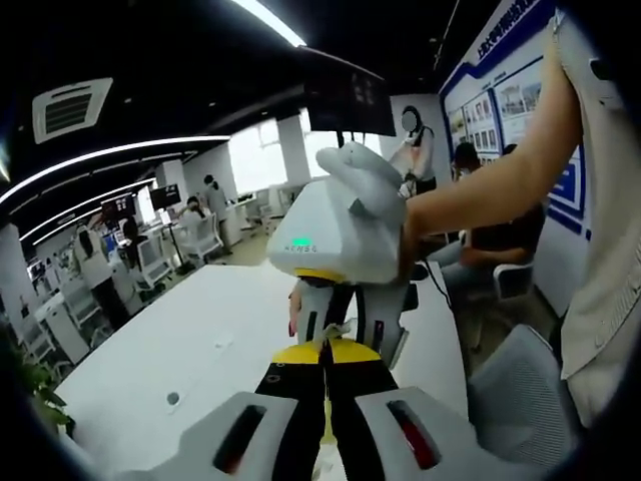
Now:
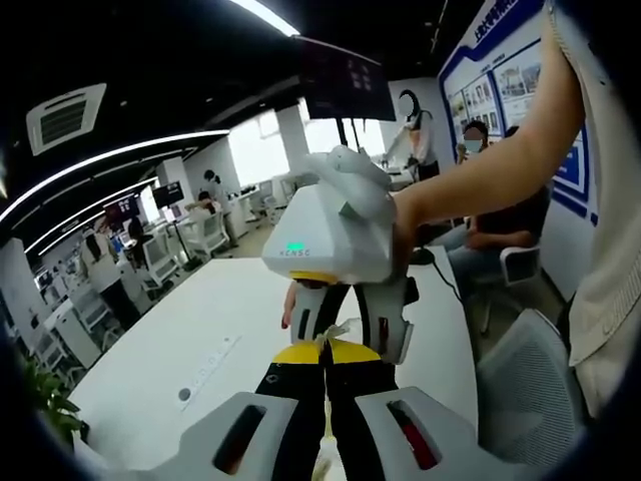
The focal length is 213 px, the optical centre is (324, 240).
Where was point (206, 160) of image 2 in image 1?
[205, 165]
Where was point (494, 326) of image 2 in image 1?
[485, 342]
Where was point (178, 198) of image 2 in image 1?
[175, 201]
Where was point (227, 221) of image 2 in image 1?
[223, 228]
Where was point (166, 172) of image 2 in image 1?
[165, 174]
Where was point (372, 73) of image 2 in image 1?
[374, 88]
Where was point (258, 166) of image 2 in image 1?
[256, 175]
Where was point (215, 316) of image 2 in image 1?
[208, 321]
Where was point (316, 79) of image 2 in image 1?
[320, 91]
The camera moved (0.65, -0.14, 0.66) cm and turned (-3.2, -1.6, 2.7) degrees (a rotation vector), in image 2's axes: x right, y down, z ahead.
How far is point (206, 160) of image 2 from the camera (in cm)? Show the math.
In image 1: (205, 165)
Lens distortion: too large to triangulate
Estimated depth ≈ 534.9 cm
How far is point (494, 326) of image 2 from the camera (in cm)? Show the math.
In image 1: (485, 342)
Lens distortion: too large to triangulate
Estimated depth ≈ 94.8 cm
